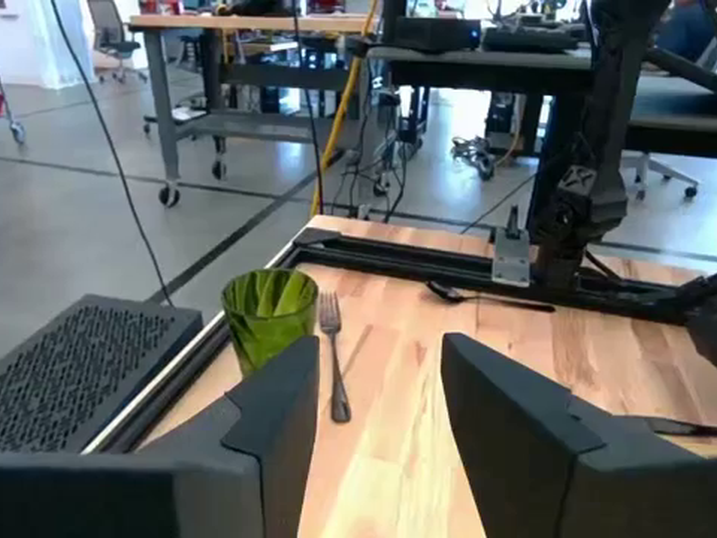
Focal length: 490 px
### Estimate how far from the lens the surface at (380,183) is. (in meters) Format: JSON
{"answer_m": 3.24}

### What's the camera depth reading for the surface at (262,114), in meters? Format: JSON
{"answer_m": 3.30}

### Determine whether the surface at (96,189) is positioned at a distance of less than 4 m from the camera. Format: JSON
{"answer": true}

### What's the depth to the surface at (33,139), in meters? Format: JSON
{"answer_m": 3.88}

